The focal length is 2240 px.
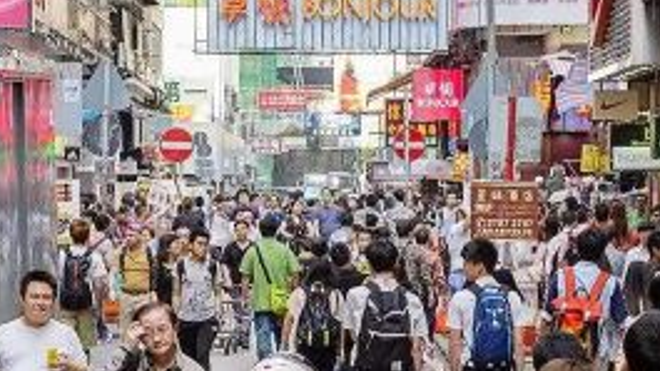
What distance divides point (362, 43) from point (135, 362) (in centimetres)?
4420

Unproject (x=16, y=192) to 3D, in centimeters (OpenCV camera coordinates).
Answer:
(-259, 6, 1854)

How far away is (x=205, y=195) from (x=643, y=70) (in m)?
27.7

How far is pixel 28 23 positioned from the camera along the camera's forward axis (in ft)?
127

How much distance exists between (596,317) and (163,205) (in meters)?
33.6

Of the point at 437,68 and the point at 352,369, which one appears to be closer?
the point at 352,369

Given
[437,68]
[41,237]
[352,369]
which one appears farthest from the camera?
[437,68]

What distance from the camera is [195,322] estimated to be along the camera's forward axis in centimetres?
2104

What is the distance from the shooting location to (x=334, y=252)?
19164 mm

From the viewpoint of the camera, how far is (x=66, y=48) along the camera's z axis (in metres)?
52.4

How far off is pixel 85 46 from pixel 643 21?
2949 centimetres

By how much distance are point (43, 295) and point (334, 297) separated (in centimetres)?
560

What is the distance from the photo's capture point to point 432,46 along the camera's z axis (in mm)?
54054

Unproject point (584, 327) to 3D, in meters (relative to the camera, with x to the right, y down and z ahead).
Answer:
(2.01, 1.12, 17.65)

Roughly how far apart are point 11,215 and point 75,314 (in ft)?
20.5

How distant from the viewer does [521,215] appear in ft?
76.2

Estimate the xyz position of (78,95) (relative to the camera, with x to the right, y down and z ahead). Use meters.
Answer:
(-4.48, -1.59, 39.98)

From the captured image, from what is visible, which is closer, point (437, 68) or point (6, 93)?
point (6, 93)

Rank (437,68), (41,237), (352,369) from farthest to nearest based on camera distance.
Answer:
(437,68), (41,237), (352,369)

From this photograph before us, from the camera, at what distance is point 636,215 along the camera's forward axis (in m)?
34.0

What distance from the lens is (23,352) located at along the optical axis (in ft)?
41.1

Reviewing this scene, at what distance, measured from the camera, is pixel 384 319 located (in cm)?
1443
